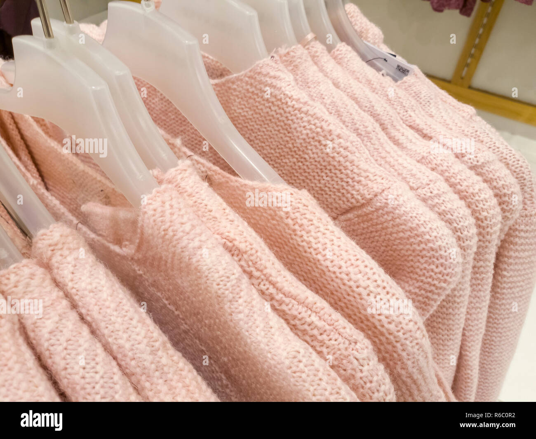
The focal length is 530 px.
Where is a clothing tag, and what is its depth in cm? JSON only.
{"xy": [393, 62], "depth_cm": 65.2}
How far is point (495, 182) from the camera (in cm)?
54.9
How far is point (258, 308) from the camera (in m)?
0.426
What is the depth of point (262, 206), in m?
0.491
